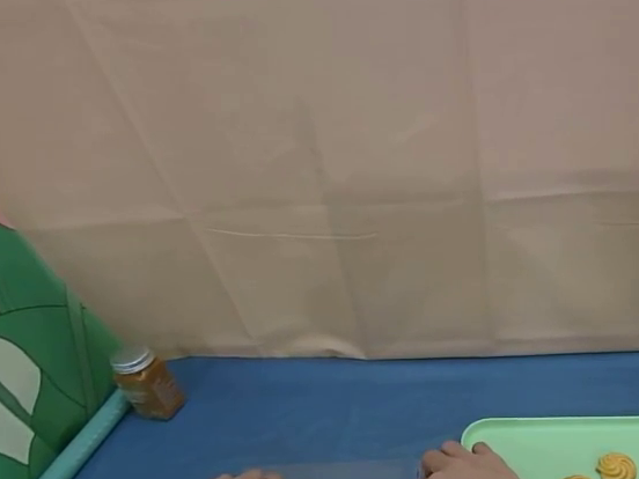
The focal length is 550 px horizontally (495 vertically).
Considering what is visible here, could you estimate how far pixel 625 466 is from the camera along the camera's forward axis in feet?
1.629

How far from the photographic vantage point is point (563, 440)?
0.544 meters

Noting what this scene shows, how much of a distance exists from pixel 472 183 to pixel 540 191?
0.073 m

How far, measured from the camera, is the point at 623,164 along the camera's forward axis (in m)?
0.501

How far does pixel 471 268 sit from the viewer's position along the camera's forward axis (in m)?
0.627

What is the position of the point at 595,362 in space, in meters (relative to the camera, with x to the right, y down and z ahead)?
(0.364, 0.184, 0.669)

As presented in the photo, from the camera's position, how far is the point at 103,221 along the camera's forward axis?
724mm

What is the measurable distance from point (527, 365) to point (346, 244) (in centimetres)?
30.4

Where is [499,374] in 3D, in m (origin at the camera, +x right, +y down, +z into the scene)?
(0.230, 0.198, 0.687)

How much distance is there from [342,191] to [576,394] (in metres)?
0.392

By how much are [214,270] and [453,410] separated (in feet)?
1.140

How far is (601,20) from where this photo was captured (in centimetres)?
44.5

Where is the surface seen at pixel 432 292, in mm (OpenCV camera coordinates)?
(133, 71, 662)

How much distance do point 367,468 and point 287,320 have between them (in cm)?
24.2

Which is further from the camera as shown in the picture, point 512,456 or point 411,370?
point 411,370

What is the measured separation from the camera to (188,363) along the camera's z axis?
852 millimetres

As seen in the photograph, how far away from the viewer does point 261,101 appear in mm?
571

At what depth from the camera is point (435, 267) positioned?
0.638 meters

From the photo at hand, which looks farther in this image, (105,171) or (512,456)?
(105,171)

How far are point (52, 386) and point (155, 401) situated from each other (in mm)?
112
